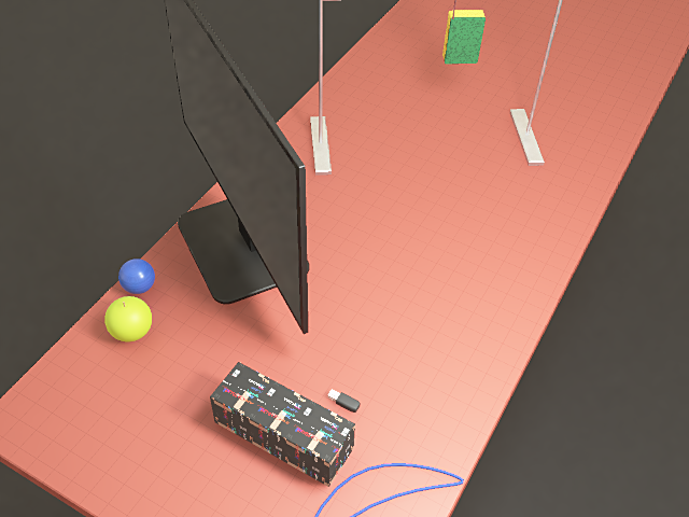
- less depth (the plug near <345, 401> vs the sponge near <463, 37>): The plug
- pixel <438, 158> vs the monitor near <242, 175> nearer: The monitor near <242, 175>
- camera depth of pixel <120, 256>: 2.17 m
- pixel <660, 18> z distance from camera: 1.87 m
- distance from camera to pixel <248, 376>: 1.11 m
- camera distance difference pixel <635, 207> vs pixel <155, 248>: 0.98 m
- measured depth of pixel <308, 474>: 1.09 m
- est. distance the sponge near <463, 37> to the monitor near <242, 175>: 0.49 m
